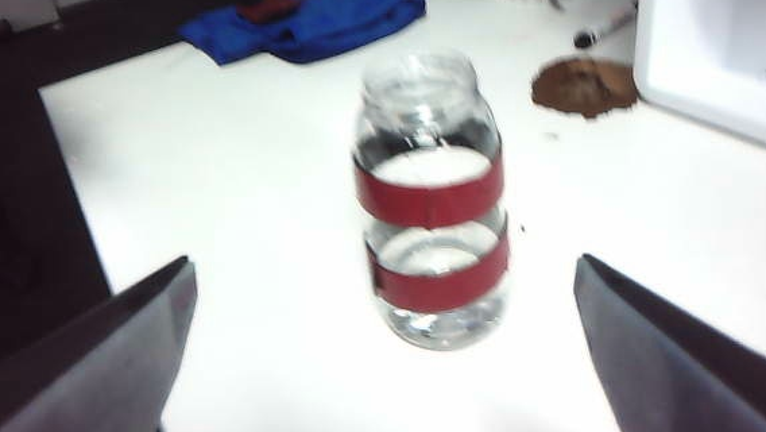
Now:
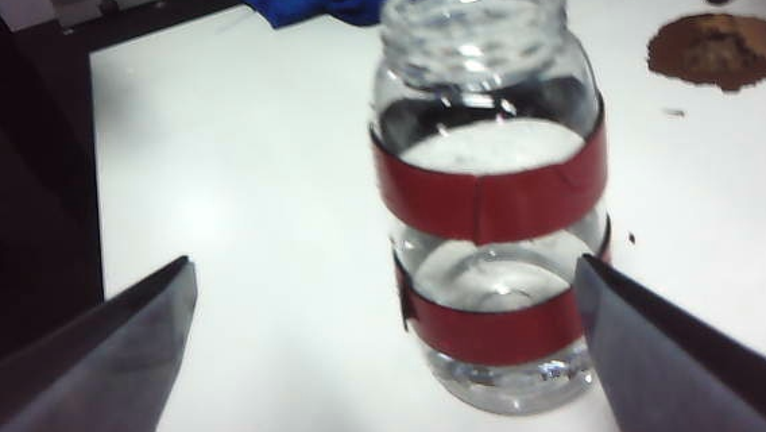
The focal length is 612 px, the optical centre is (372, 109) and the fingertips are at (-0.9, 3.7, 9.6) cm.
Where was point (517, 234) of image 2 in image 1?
[450, 224]
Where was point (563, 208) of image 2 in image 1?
[479, 207]
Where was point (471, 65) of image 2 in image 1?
[418, 114]
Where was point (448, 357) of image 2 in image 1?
[403, 310]
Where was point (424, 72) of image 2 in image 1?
[388, 118]
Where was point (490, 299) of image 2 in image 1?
[432, 269]
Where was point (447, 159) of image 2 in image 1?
[406, 176]
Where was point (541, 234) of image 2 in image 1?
[465, 224]
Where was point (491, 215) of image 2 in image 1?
[436, 213]
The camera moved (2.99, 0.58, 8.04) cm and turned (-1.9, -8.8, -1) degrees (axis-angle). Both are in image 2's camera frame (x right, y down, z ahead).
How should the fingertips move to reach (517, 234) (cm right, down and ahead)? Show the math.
In image 1: (450, 224)
Lens distortion: small
With the camera's turn undone = (450, 224) rotated by (1.9, 8.8, 1) degrees = (546, 209)
Shift in x = 546 − 517 = 29 px
Pixels from centre = 546 − 372 = 174 px
Depth = (focal length × move right − pixels from centre × move ahead) ÷ shift = (612 × 2.99 − 174 × 8.04) ÷ 29 = (1829.88 − 1398.96) ÷ 29 = 430.92 ÷ 29 = 14.9 cm
Right of the camera = (x − centre x) × depth ÷ focal length = (517 − 372) × 14.9 ÷ 612 = 3.5 cm
Down from the camera = (y − centre y) × depth ÷ focal length = (234 − 109) × 14.9 ÷ 612 = 3.0 cm
Offset = (right, down, depth) − fingertips = (3.5, 3.0, 14.9) − (-0.9, 3.7, 9.6) = (4.4, -0.7, 5.3) cm
Is that point where the fingertips would close? no
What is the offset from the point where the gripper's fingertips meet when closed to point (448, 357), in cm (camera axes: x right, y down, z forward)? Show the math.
In image 1: (403, 310)
Lens distortion: small
With the camera's turn undone = (403, 310) rotated by (1.9, 8.8, 1) degrees = (495, 293)
Shift in y = 293 − 357 = -64 px
Pixels from centre = 293 − 109 = 184 px
Depth = (focal length × move down − pixels from centre × move ahead) ÷ shift = (612 × 0.58 − 184 × 8.04) ÷ (-64) = (354.96 − 1479.36) ÷ (-64) = -1124.4 ÷ (-64) = 17.6 cm
Right of the camera = (x − centre x) × depth ÷ focal length = (448 − 372) × 17.6 ÷ 612 = 2.2 cm
Down from the camera = (y − centre y) × depth ÷ focal length = (357 − 109) × 17.6 ÷ 612 = 7.1 cm
Offset = (right, down, depth) − fingertips = (2.2, 7.1, 17.6) − (-0.9, 3.7, 9.6) = (3.1, 3.4, 8.0) cm
Is that point where the fingertips would close? no
